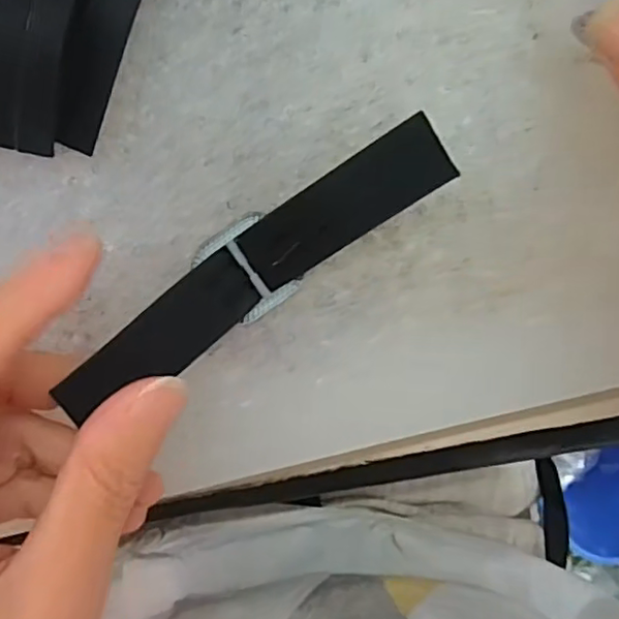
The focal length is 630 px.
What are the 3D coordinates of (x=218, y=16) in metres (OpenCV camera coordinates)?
(-0.025, -0.080, 0.165)

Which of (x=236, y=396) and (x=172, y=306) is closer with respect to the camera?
(x=172, y=306)

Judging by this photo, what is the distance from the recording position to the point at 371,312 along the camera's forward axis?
0.20 meters

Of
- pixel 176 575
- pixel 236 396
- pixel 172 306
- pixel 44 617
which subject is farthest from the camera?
pixel 176 575

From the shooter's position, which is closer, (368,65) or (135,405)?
(135,405)

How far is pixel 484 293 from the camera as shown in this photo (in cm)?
20.3

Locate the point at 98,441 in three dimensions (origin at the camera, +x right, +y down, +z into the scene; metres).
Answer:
(-0.049, 0.030, 0.142)

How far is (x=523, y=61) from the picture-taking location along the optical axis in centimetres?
18.6

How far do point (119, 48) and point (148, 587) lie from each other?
0.24 m

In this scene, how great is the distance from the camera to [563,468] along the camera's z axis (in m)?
1.00

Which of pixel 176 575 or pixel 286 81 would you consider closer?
pixel 286 81

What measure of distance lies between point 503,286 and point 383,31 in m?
0.09

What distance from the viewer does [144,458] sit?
148 millimetres

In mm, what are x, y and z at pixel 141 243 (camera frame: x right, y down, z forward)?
(-48, -19, 174)

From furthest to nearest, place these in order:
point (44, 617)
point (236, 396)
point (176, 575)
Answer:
point (176, 575) → point (236, 396) → point (44, 617)

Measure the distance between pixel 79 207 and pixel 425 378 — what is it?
0.12 meters

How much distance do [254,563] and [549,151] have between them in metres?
0.21

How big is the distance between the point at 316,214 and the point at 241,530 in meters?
0.19

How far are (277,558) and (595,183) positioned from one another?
0.675 feet

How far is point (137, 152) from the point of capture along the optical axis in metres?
0.17

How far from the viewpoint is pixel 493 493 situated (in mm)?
373

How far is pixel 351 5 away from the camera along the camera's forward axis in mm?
173

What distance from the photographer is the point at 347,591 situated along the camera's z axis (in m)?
0.27
